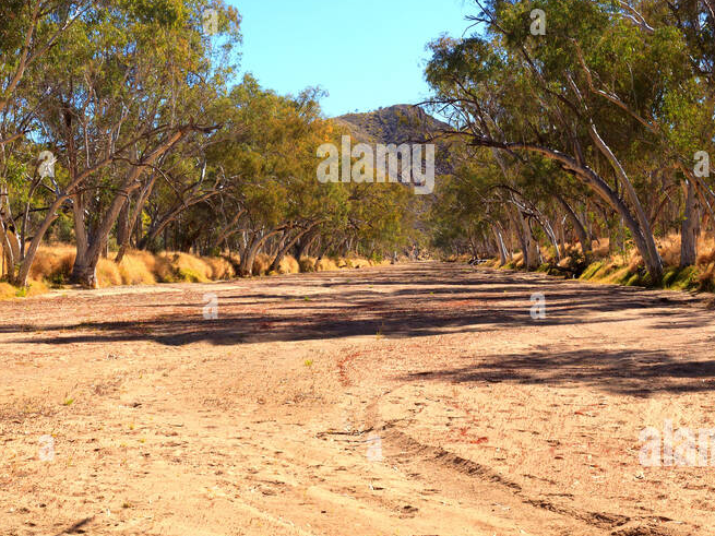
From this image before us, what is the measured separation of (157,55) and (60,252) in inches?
498

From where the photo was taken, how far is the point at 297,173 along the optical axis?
1997 inches

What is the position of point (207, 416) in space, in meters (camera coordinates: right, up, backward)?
(-1.30, -1.29, -7.72)

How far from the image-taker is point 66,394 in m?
8.88

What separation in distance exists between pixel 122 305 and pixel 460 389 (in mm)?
18605

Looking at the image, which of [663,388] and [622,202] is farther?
[622,202]

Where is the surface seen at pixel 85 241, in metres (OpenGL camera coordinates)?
(-12.00, 1.18, -38.73)

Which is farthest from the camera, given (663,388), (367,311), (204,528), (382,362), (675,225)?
(675,225)

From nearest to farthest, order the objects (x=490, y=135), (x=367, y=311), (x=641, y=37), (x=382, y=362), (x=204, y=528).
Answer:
(x=204, y=528) < (x=382, y=362) < (x=367, y=311) < (x=641, y=37) < (x=490, y=135)

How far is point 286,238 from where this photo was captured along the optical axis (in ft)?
235

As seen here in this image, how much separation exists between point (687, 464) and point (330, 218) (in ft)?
201

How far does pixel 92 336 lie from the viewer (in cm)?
1533

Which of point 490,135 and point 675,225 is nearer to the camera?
point 490,135

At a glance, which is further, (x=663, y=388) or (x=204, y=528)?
(x=663, y=388)

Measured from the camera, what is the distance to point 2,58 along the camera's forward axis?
24296 mm

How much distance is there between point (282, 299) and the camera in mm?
29677

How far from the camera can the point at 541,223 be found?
2560 inches

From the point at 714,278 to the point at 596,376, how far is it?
63.0ft

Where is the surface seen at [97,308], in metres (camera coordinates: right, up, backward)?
(-7.11, -1.09, -24.12)

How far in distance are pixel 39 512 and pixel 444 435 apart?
318 cm

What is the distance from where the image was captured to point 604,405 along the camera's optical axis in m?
7.85

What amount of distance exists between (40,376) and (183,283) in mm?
37494

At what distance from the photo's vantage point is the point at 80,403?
834 cm
